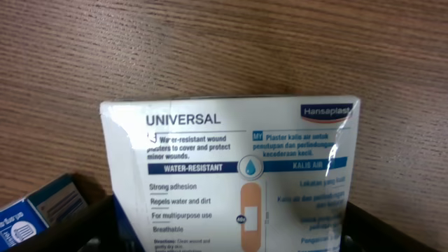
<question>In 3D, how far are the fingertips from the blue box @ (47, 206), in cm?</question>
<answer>7.0</answer>
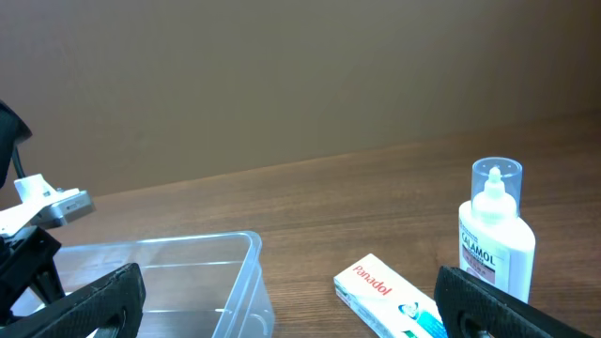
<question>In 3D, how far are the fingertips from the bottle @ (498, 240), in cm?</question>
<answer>18.3</answer>
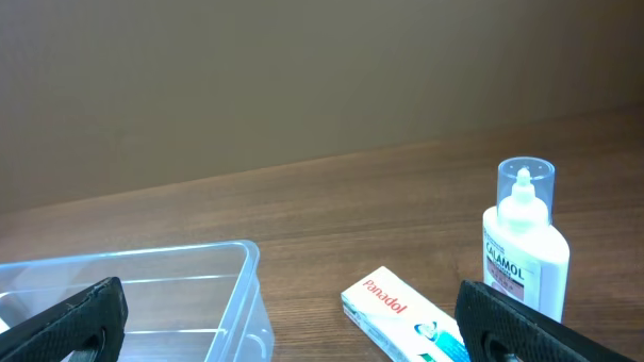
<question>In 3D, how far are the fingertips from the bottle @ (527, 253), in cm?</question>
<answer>18.4</answer>
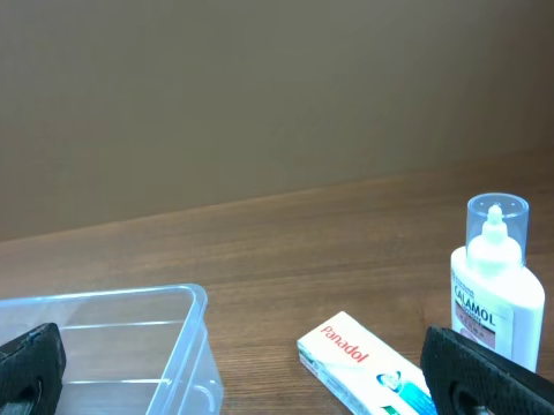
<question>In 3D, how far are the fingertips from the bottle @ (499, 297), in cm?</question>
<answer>18.3</answer>
